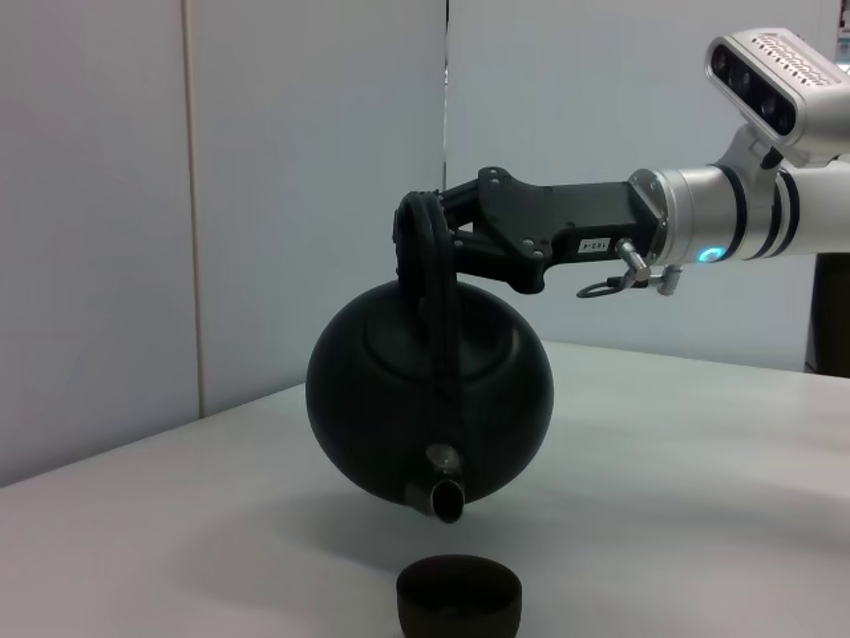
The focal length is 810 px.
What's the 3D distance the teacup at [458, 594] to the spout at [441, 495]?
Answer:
Close to 1.8 inches.
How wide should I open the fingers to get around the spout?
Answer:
Around 0.6 inches, I'd say.
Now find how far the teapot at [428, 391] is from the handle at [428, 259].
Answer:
The distance is about 2.3 inches.
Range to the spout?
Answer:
I'd say 13.4 inches.
